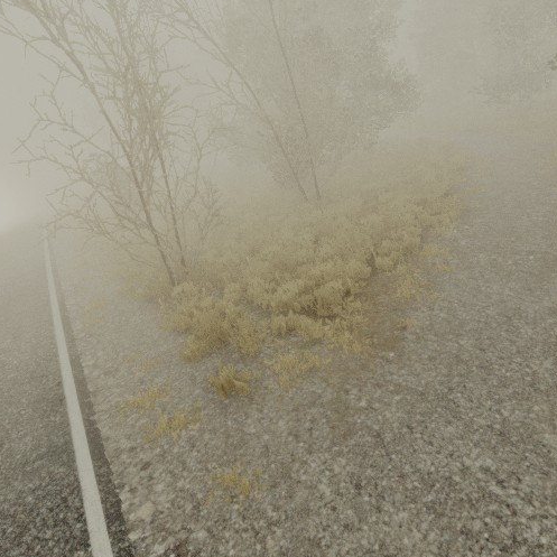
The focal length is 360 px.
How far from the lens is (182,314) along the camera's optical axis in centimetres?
818

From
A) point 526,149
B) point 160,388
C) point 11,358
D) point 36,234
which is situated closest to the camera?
point 160,388

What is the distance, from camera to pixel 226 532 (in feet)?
12.9

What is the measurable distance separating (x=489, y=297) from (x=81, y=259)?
14308mm

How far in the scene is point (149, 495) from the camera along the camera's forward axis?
177 inches

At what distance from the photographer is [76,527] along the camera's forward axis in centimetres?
420

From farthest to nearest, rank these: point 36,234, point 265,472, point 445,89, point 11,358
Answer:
point 445,89, point 36,234, point 11,358, point 265,472

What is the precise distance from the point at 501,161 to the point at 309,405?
565 inches

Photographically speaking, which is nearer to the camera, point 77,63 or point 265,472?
point 265,472

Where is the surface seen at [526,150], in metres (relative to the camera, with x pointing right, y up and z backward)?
(10.77, 5.59, -15.10)

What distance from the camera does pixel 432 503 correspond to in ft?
12.2

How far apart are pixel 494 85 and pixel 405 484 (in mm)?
24950

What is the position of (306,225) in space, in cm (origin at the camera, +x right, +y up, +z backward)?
(95, 181, -1199)

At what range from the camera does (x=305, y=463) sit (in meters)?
4.41

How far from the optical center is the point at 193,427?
526 centimetres

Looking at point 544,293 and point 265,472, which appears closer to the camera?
point 265,472

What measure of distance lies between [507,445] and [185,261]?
27.5 feet

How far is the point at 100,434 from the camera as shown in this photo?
219 inches

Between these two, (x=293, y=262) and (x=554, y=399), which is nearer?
(x=554, y=399)

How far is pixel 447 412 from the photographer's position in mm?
4723

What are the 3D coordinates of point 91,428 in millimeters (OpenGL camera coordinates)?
(-2815, -2235, -5622)

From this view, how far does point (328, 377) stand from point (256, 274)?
3.81 metres

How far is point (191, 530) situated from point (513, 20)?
25.1 metres
